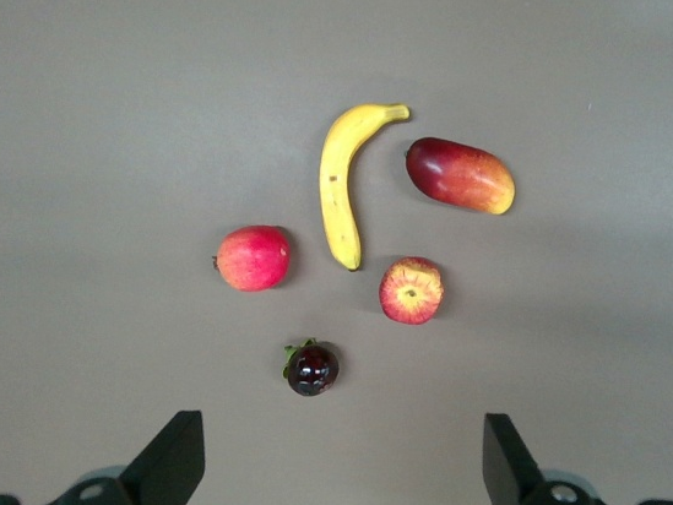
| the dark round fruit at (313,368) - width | 5.7 cm. |
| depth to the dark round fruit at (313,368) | 54.2 cm. |
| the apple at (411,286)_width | 6.6 cm. |
